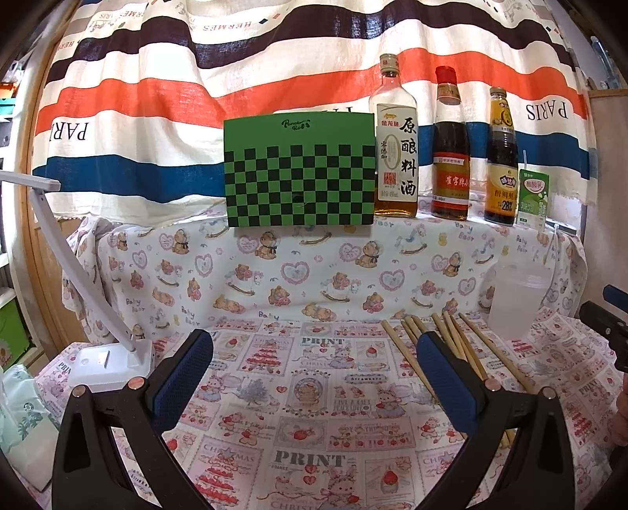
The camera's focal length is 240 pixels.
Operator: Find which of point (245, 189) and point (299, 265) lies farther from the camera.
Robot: point (299, 265)
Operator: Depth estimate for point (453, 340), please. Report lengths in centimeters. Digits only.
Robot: 26.9
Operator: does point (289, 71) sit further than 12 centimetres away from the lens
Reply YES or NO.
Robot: YES
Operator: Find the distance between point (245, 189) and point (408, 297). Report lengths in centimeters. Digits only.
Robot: 26.2
